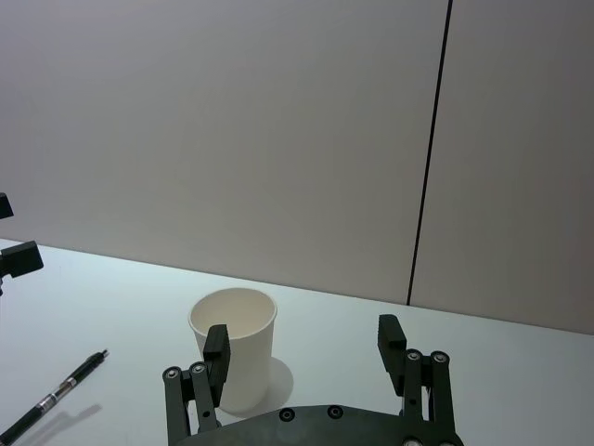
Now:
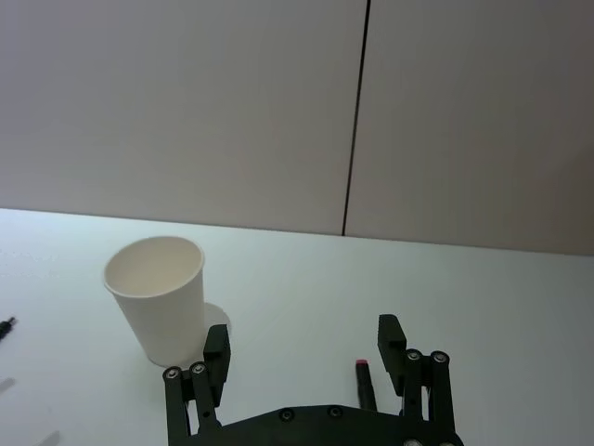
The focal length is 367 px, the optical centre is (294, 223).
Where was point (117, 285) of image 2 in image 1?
[199, 325]
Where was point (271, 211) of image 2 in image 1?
[338, 275]
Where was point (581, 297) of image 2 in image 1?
out of view
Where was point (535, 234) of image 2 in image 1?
out of view
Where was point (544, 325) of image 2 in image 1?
out of view
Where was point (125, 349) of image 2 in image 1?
hidden
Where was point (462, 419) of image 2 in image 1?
out of view
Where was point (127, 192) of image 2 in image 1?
[210, 248]
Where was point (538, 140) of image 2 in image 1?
out of view
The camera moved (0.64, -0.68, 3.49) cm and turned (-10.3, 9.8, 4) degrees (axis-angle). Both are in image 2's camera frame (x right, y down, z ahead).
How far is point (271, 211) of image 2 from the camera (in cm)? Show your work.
In image 1: (338, 275)
Lens distortion: small
Corrected for the turn = (338, 275) rotated by (10.3, -9.8, -4) degrees = (276, 207)
Disparity in x = 276 − 271 = 5 px, too small to triangulate
Estimated depth ≈ 55.2 cm
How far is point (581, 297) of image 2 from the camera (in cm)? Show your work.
In image 1: out of view, so can't triangulate
Estimated depth ≈ 48.7 cm
